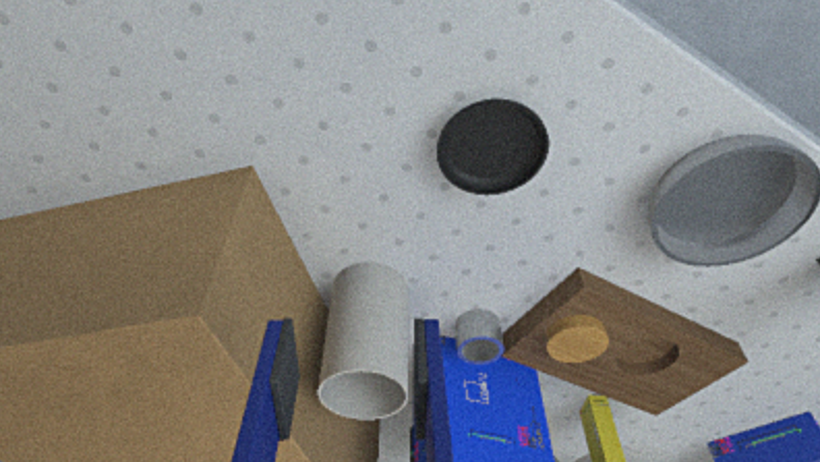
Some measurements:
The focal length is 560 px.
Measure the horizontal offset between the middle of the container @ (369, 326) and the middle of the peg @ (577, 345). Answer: Roughly 0.134 meters
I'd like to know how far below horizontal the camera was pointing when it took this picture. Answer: Roughly 48°
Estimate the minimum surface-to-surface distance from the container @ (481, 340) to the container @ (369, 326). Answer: Roughly 0.040 meters
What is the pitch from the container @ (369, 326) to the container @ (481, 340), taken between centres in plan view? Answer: Roughly 0.080 meters
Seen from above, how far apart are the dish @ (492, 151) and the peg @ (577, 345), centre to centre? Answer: Roughly 0.152 meters
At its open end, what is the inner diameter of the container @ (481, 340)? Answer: Roughly 0.024 meters
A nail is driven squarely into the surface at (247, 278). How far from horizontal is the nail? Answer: Roughly 0°
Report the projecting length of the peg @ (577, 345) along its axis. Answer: Roughly 0.009 meters
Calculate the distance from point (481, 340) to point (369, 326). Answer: Roughly 0.110 meters
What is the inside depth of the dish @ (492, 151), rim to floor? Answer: Roughly 0.007 meters
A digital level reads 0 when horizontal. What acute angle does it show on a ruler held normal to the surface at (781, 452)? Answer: Roughly 0°
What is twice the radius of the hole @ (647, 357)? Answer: Roughly 0.041 meters
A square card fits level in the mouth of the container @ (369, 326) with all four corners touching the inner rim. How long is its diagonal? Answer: Roughly 0.047 meters
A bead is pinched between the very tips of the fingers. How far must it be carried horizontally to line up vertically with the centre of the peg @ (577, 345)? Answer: Roughly 0.208 meters
